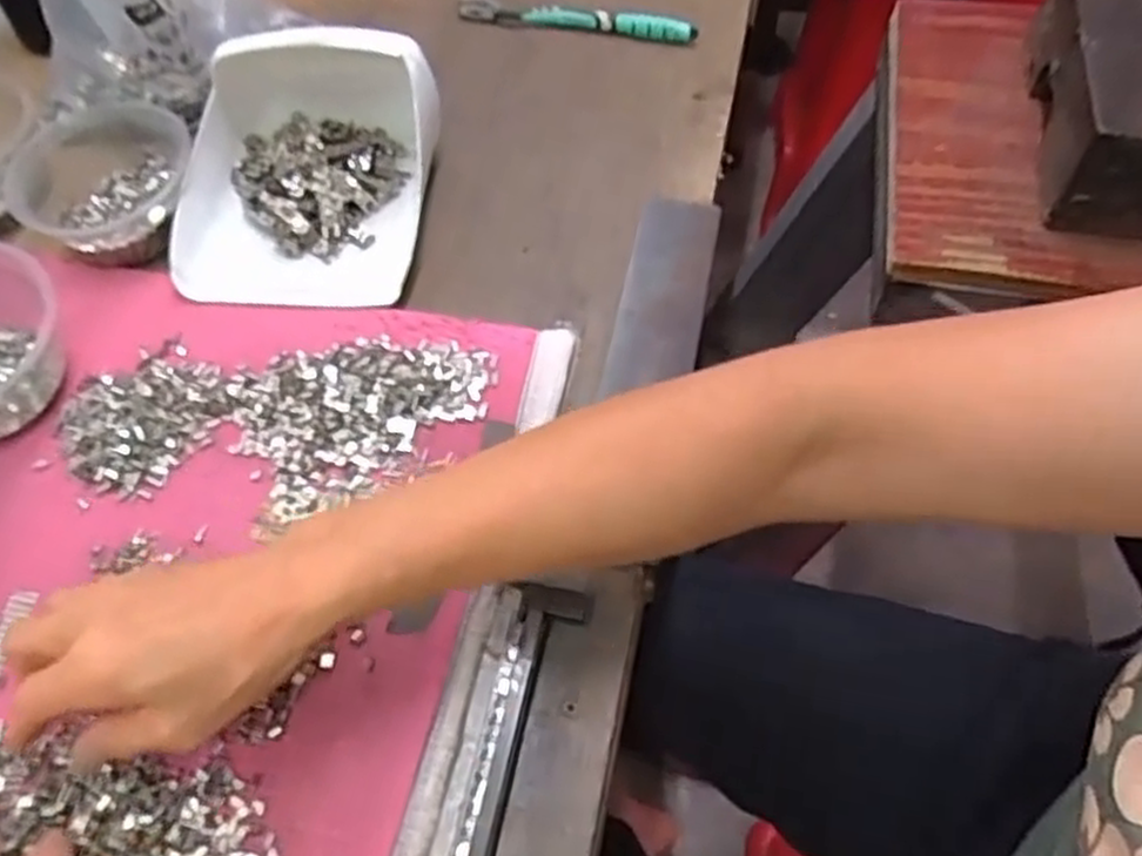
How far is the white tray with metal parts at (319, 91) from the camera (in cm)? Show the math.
Edges: (307, 27), (309, 308)
Physical size ~ 17.7 cm
Size in pixels = sqrt((309 - 307)**2 + (308 - 27)**2) = 281 px
Focal length ~ 900 px
Depth = focal length * physical size / size in pixels = 900 * 17.7 / 281 = 56.7 cm
